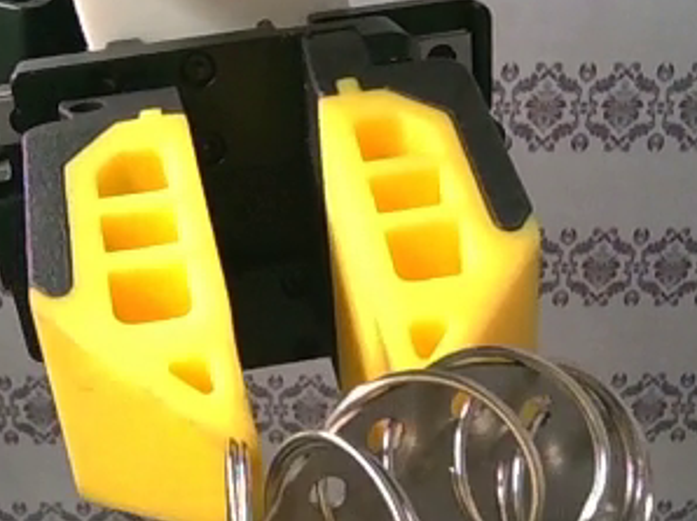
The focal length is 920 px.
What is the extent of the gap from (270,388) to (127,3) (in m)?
0.655

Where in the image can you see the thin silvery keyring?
(237, 489)

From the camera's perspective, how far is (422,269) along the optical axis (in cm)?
13.0

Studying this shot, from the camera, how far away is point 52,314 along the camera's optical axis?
115 mm

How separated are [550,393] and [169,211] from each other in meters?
0.057

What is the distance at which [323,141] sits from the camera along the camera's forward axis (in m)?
0.141

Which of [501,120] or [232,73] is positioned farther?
[501,120]

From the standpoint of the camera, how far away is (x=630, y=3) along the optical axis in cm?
70.9

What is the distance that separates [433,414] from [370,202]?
0.038 metres

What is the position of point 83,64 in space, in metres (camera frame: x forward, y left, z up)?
(0.158, 0.047, 0.035)

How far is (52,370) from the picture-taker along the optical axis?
0.388ft

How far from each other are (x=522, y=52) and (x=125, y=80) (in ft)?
1.946

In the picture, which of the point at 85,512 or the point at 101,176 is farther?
the point at 85,512

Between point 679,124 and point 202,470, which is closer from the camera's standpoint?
point 202,470

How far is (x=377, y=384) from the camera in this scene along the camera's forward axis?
0.343 ft

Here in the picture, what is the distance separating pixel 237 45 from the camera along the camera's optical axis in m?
0.161

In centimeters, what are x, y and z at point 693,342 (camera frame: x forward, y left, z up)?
(82.6, -29.3, -7.0)

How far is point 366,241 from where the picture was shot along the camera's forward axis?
0.127m
